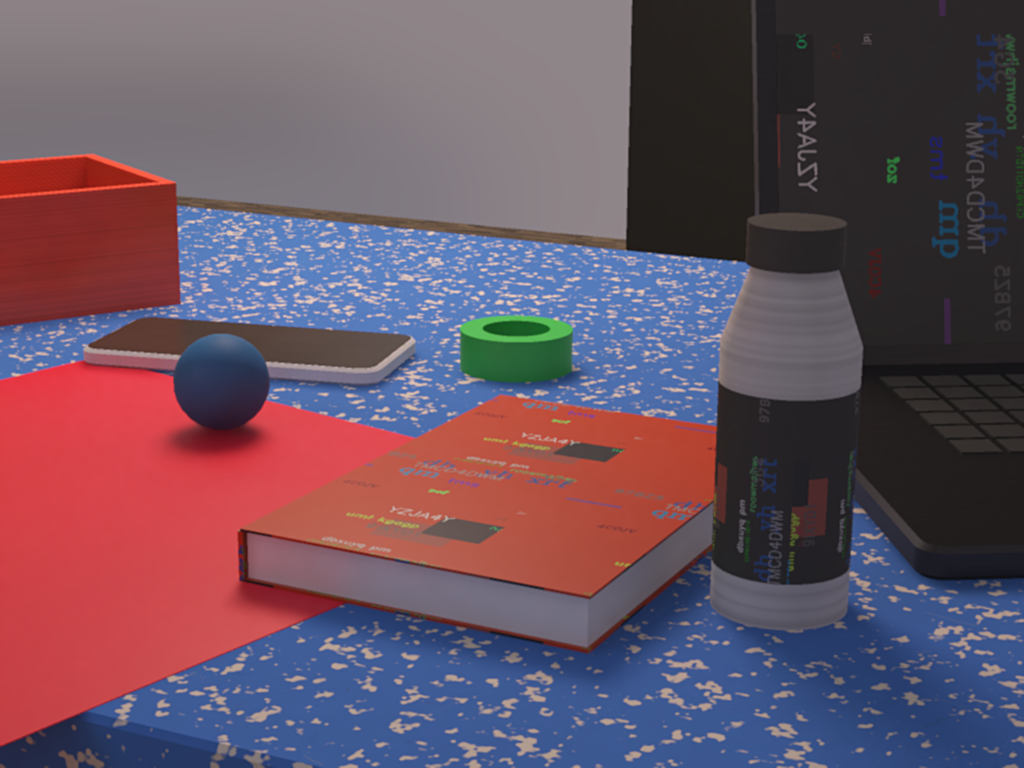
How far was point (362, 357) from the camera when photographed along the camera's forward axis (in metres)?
0.874

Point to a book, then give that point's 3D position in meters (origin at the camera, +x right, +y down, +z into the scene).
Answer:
(504, 523), at (-0.002, 0.046, 0.625)

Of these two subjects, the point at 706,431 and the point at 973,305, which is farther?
the point at 973,305

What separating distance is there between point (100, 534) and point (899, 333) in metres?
0.380

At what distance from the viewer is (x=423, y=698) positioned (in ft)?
1.764

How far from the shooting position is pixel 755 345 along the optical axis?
1.870ft

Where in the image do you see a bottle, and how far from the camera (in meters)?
(787,430), 0.571 meters

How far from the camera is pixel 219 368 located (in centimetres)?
76.8

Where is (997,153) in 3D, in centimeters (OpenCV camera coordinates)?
(22.0, -10.5, 86.1)

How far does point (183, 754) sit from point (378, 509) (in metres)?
0.144

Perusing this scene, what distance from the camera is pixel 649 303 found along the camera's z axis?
102.6cm

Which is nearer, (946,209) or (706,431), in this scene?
(706,431)

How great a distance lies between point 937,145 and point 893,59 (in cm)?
4.4

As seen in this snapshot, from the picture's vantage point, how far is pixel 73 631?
22.89 inches

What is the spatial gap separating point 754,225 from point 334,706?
0.619ft

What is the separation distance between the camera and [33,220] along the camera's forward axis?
3.149ft

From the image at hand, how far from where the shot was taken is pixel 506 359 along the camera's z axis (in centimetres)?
86.4

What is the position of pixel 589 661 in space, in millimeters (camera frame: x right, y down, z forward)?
(23, 82, 564)

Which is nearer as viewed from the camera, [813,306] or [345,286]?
[813,306]
